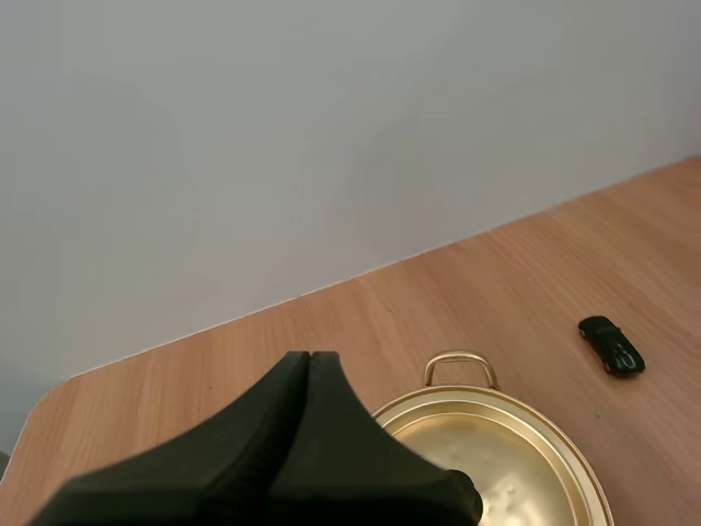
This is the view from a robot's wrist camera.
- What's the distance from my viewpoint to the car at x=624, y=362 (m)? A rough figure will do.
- 0.36 m.
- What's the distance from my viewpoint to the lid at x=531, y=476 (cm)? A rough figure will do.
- About 27 cm from the camera.
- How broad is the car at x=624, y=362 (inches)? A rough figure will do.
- 1 in wide.
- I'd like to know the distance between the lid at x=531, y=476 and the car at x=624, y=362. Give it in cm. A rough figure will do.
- Somewhere around 16 cm.
